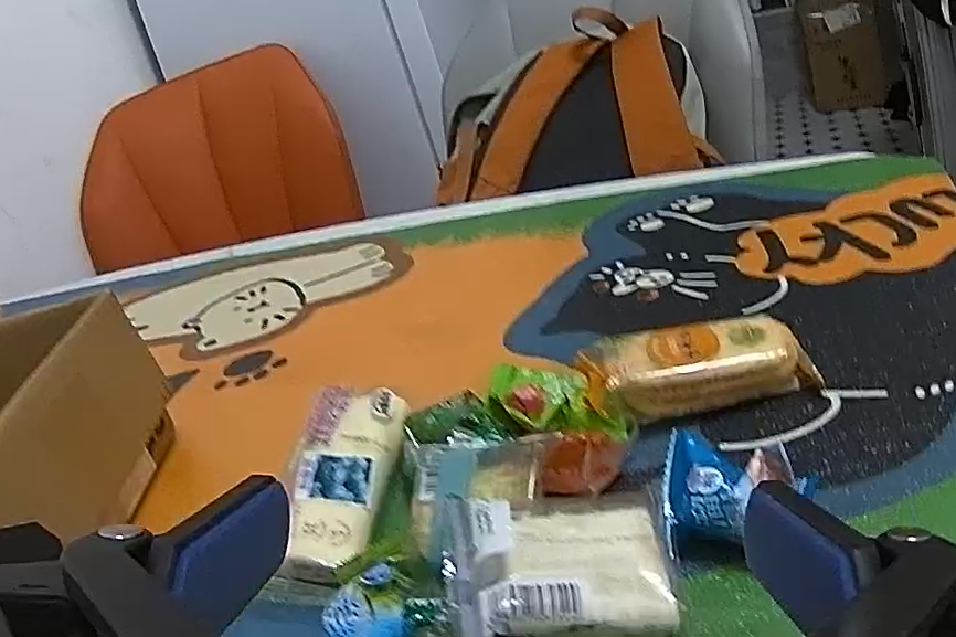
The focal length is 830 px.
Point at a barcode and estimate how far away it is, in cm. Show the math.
Position in the image: (553, 601)
Edges: (503, 602), (583, 602)
Span in the image = 583 − 503 = 80 px
Real span ≈ 2.4 cm
Depth = focal length × real span ÷ span in the image = 830 × 2.4 ÷ 80 = 24.9 cm
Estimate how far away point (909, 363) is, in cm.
33.9
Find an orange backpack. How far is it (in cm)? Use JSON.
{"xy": [590, 92], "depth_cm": 93.0}
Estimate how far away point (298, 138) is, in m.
1.26
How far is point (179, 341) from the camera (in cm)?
61.3
